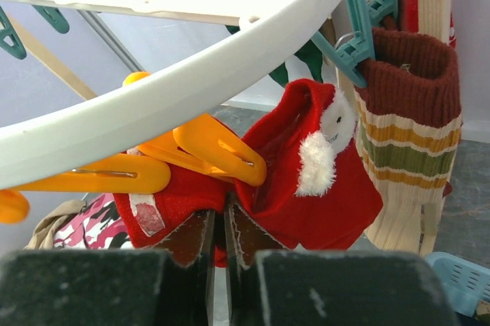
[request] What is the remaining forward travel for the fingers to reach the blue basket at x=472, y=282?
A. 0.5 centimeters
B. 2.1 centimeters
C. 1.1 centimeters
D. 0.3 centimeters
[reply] B.
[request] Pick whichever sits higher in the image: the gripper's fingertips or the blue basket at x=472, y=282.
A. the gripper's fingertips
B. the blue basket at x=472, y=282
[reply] A.
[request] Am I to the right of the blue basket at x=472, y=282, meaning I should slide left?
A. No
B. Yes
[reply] A.
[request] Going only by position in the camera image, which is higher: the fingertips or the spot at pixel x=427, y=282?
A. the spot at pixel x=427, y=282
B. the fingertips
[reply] B.
